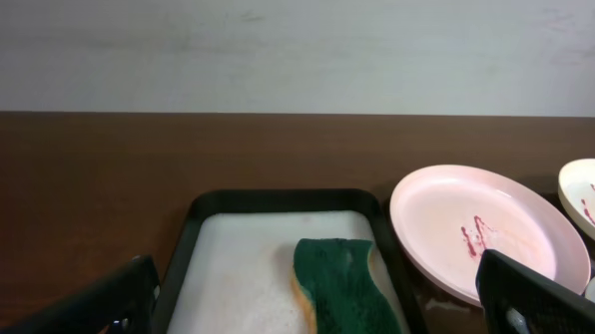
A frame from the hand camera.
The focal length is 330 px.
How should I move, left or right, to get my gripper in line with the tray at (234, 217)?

left

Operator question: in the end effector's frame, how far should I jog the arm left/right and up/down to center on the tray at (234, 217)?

left 91 mm, then down 141 mm

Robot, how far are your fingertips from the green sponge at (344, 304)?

165 mm

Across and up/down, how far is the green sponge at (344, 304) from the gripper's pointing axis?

right 20 mm, then down 133 mm

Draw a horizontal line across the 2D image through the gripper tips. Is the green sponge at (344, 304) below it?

yes

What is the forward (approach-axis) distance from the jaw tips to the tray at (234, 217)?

212 mm

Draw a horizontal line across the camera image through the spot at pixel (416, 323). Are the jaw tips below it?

no

